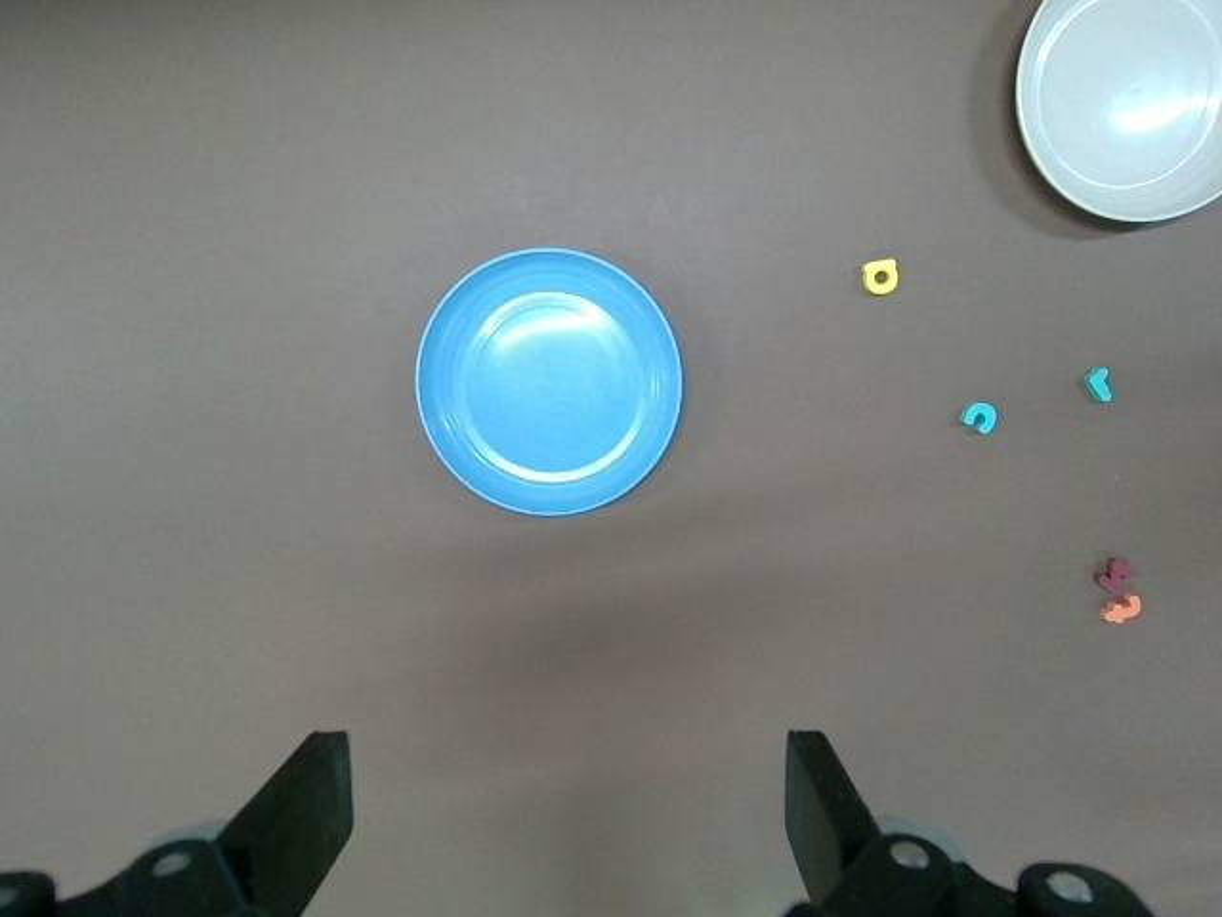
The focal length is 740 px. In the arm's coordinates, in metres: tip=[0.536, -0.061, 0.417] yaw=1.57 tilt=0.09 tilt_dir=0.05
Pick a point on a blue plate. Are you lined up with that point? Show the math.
Blue plate: at (548, 373)
Where the gripper would land: (601, 452)
Error right in the image ~ -0.038 m
Error up in the image ~ 0.062 m
Image right, in the arm's axes = (cos(yaw), sin(yaw)) = (cos(1.57), sin(1.57)) = (0.001, 1.000)
Image up, in the arm's axes = (-sin(yaw), cos(yaw)) = (-1.000, 0.001)
Move = error right * image right + error up * image up = -0.038 * (0.001, 1.000) + 0.062 * (-1.000, 0.001) = (-0.062, -0.038) m
New position = tip + move = (0.536, -0.061) + (-0.062, -0.038) = (0.474, -0.099) m
Length of the move = sqrt((-0.062)**2 + (-0.038)**2) = 0.073 m
Lined up (within 0.02 m)? 0.073 >= 0.02, so no
